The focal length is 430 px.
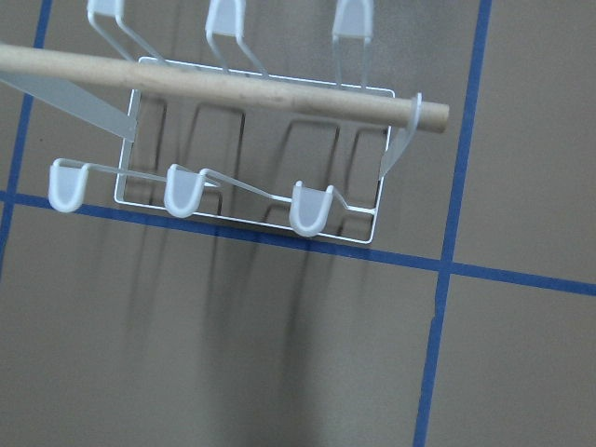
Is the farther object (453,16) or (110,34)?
(110,34)

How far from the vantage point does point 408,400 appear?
14.31 inches

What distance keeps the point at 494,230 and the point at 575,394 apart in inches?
5.87

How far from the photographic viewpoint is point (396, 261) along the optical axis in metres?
0.369

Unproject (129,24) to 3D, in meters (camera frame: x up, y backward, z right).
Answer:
(0.182, -0.396, -0.156)

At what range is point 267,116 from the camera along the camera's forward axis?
0.383 m

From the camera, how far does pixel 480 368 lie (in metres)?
0.360

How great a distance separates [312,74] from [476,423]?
328 millimetres

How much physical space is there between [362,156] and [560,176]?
166mm

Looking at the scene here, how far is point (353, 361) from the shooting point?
14.52 inches

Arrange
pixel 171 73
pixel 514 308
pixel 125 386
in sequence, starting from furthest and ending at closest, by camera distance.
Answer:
pixel 125 386, pixel 514 308, pixel 171 73

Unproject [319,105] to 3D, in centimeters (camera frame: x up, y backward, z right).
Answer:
(5.6, -20.6, 1.0)

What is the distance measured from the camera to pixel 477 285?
363mm

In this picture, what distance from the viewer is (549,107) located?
364 millimetres

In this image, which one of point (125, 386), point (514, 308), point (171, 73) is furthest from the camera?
point (125, 386)

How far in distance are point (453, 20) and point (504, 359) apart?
29.3cm

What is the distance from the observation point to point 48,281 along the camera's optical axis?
0.394m

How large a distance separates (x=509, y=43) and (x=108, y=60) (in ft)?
1.064

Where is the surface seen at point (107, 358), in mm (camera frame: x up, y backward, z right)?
(-122, -386, -172)

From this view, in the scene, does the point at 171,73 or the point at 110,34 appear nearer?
the point at 171,73

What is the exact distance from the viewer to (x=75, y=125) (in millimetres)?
397

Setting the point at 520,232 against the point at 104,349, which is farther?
the point at 104,349

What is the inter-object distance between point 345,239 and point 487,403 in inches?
7.09
